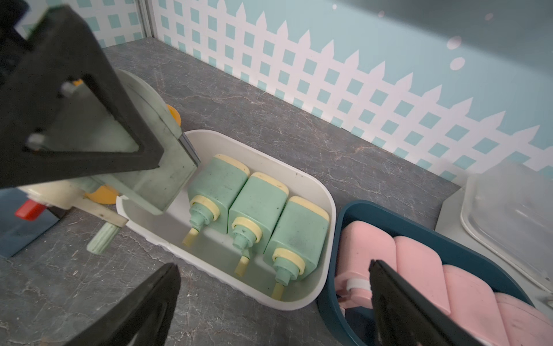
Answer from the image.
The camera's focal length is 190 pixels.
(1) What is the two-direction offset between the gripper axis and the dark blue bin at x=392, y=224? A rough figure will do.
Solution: It's 0.17 m right and 0.10 m down in the gripper's frame.
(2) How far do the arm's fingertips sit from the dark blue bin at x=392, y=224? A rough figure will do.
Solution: Something like 0.25 m.
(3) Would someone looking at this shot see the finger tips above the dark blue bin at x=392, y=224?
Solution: No.
